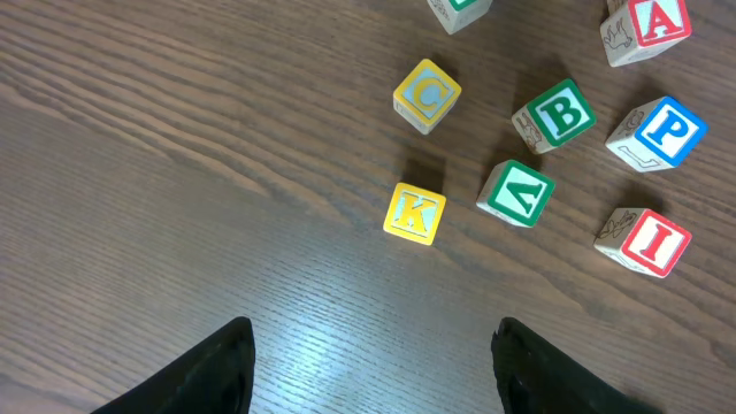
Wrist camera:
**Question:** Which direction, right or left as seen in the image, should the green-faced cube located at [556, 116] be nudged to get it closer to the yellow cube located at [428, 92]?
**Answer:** left

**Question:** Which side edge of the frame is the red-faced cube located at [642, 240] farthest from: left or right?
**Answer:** left

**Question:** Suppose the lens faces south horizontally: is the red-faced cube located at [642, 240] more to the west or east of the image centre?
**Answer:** west

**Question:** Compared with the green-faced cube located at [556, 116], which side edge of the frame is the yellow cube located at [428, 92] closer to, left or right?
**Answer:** left

